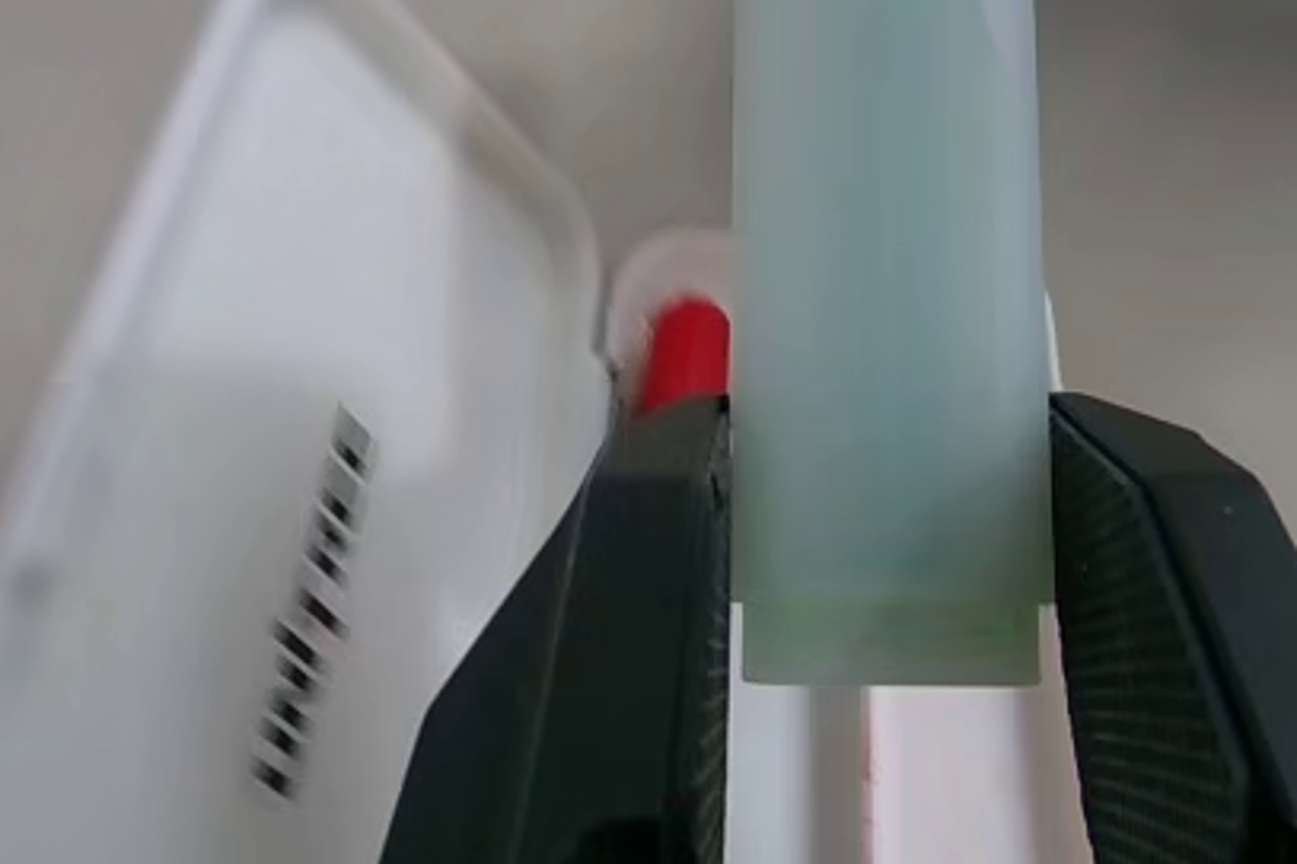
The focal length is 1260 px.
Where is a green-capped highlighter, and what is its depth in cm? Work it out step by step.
Pixel: (890, 345)
Opposite edges: (737, 125), (1037, 125)
Size in pixels = 1037 - 737 = 300 px
Physical size ≈ 2.3 cm
Distance from the camera = focal length * physical size / size in pixels = 1260 * 2.3 / 300 = 9.7 cm
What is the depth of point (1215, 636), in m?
0.063
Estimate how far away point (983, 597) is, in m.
0.090
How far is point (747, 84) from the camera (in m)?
0.097
